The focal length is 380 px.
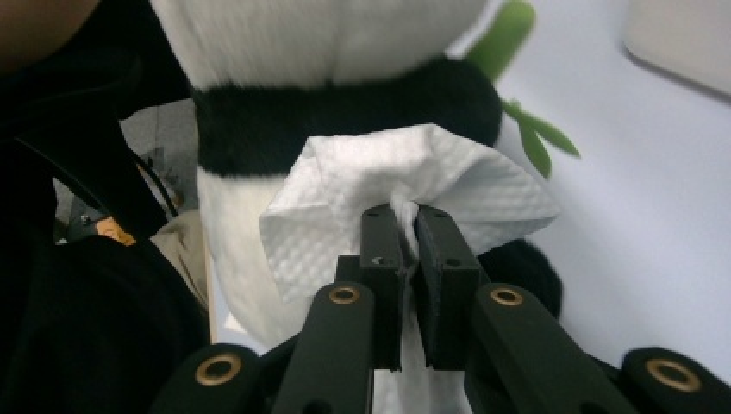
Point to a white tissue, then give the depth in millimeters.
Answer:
(406, 202), 111 millimeters

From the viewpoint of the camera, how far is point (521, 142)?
25.9 cm

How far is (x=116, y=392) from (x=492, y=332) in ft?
1.019

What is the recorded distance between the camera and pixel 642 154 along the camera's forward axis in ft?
0.764

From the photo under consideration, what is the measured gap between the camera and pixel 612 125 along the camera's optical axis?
250 mm

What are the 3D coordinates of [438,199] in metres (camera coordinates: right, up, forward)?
(0.023, 0.002, 0.120)

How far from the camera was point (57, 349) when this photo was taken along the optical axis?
0.260 meters

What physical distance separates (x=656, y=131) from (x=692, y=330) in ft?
0.428

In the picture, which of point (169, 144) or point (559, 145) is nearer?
point (559, 145)

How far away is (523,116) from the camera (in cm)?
27.2

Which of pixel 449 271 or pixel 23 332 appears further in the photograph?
pixel 23 332

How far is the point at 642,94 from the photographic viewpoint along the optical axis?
0.260 m

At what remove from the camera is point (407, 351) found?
8.8cm

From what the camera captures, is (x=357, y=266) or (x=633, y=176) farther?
(x=633, y=176)

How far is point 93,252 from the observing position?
0.374 meters

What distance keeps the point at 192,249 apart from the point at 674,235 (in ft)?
1.272

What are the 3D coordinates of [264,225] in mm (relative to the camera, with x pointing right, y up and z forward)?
(-31, -6, 117)

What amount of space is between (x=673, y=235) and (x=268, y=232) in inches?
8.36
